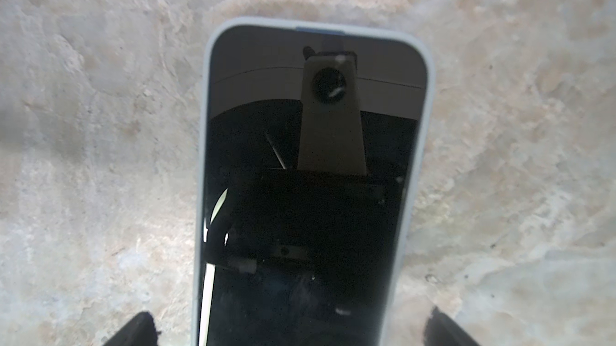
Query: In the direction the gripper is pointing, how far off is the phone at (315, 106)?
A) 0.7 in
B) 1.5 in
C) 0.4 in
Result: B
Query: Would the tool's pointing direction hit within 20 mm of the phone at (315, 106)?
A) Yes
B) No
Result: B
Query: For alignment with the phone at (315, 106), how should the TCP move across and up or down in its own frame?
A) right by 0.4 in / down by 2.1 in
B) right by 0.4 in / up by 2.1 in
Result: B
